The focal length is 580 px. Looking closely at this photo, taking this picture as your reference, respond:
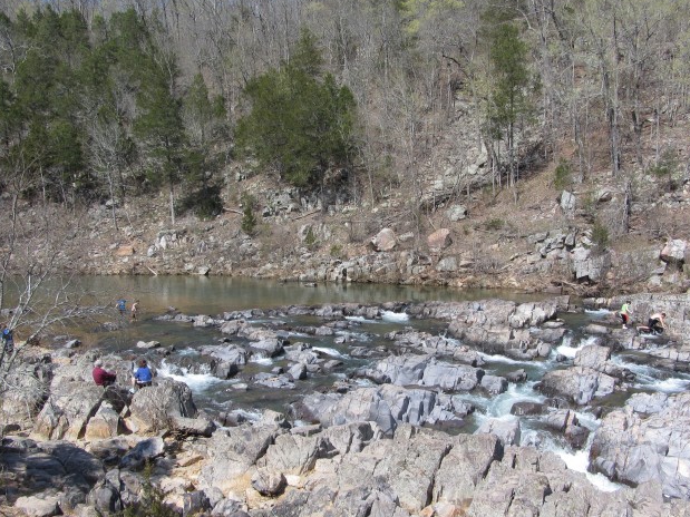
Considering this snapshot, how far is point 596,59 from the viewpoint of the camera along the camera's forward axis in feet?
152

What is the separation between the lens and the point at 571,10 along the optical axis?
166ft

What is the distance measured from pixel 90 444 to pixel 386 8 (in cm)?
6046

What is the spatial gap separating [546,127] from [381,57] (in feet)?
71.3

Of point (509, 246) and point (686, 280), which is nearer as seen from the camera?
point (686, 280)

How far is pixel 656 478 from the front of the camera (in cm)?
1234

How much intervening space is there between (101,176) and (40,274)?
4889cm

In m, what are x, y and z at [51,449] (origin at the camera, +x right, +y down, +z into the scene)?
(-6.78, 4.42, 13.28)

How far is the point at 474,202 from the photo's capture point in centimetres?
4590

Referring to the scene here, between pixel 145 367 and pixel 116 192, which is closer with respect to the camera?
pixel 145 367

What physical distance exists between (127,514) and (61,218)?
1579 inches

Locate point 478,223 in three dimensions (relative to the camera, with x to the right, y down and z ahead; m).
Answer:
(9.70, -2.53, 42.16)

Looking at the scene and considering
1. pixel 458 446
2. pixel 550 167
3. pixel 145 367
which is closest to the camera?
pixel 458 446

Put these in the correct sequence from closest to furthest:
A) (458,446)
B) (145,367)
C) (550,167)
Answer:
(458,446) < (145,367) < (550,167)

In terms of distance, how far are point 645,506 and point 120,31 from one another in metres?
73.7

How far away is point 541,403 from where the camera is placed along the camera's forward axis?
674 inches

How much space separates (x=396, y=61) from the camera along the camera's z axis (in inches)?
2440

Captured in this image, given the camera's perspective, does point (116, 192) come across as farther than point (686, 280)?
Yes

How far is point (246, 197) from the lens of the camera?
169 ft

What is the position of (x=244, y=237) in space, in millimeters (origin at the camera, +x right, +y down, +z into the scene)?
(-8469, -1718, 49160)

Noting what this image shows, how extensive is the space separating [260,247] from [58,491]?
1446 inches

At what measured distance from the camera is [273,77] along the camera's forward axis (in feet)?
181

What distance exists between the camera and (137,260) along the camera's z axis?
48.5 meters
